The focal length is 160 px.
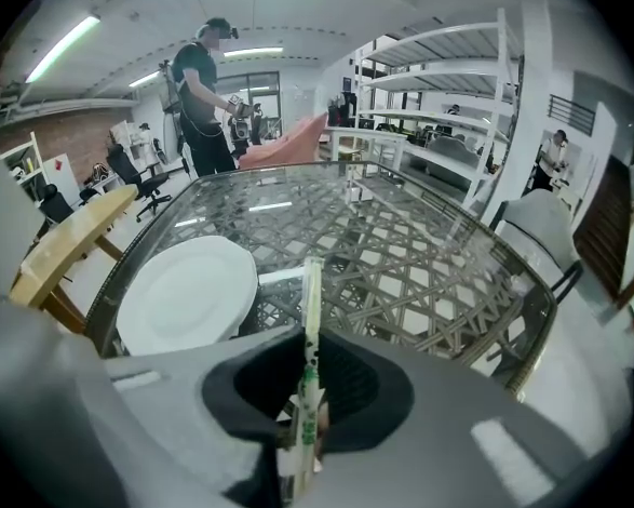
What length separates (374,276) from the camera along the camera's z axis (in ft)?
0.560

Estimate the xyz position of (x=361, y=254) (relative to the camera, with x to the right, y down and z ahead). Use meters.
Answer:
(0.054, 0.001, 0.193)

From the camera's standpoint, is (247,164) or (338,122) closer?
(247,164)

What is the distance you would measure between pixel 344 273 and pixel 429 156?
1.850m

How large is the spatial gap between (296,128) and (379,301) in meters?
1.758

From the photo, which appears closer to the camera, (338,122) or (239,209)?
(239,209)

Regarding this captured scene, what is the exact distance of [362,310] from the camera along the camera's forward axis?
0.143 meters

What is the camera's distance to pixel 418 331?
0.410ft

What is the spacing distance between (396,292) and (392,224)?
13.0cm

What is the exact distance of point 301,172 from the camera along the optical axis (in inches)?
16.63

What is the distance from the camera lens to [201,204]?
301 millimetres

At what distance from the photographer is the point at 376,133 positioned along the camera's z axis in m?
1.232

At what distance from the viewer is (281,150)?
1.009m

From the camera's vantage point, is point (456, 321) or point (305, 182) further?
point (305, 182)

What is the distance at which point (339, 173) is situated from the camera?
41.8cm

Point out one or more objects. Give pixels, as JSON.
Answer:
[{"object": "grey chair", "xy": [537, 230]}, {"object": "white plate", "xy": [188, 293]}, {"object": "glass-topped lattice table", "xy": [419, 252]}, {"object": "person", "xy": [204, 90]}, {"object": "round wooden table", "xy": [68, 246]}]

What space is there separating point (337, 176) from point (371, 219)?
0.210 meters

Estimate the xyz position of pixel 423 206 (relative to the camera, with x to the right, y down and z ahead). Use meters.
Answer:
(0.220, -0.095, 0.292)
